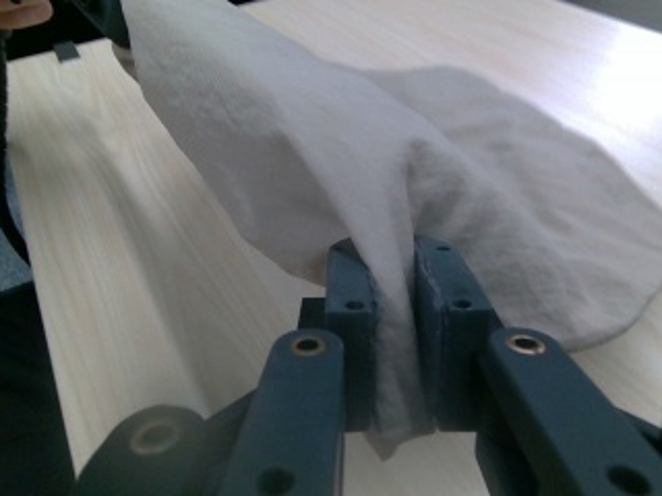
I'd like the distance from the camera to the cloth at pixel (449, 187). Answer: Looks like 12.9cm.
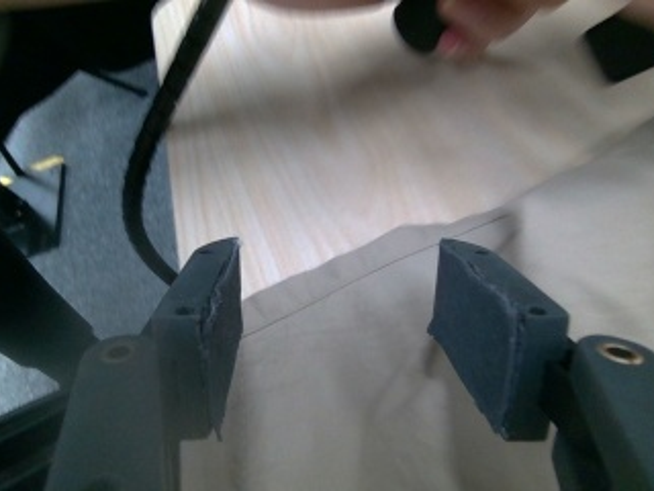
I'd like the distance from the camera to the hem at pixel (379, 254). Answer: Looks like 15.4cm.
